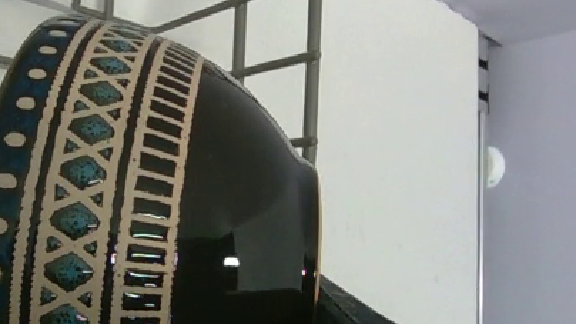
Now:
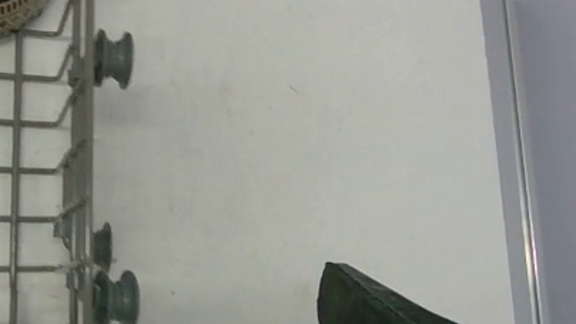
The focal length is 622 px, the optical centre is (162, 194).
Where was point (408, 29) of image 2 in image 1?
[431, 241]
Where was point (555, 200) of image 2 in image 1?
out of view
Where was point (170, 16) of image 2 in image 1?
hidden
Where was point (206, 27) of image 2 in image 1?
hidden
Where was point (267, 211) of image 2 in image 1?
out of view
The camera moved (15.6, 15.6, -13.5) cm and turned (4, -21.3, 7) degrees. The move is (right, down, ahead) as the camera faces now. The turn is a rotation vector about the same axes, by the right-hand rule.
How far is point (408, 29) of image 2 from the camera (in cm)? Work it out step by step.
Match in image 1: (431, 241)
Lens distortion: small
With the camera's turn undone = (431, 241) rotated by (-4, 21.3, -7) degrees = (789, 245)
Disparity in x = 789 - 408 = 381 px
Pixels from centre = 789 - 162 = 627 px
Depth = (focal length * move right - pixels from centre * move ahead) / disparity = (622 * 15.6 - 627 * (-13.5)) / 381 = (9703.2 - (-8464.5)) / 381 = 18167.7 / 381 = 47.7 cm
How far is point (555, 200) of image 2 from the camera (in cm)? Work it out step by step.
Match in image 1: out of view, so can't triangulate
Depth ≈ 51.9 cm
